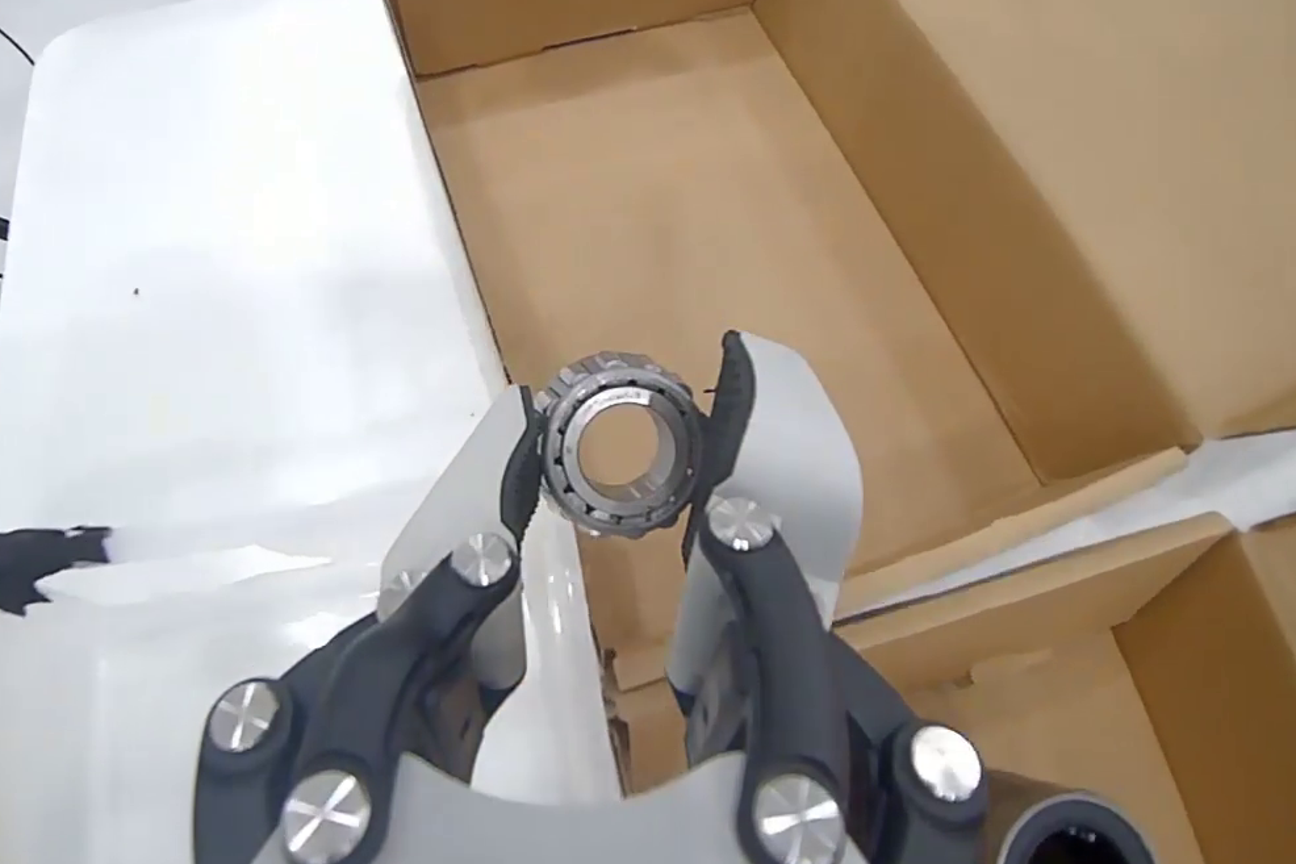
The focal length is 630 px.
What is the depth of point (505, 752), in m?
0.220
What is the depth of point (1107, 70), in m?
0.239
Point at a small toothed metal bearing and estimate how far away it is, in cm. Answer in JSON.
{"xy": [602, 383], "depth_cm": 12.3}
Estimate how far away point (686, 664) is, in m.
0.095
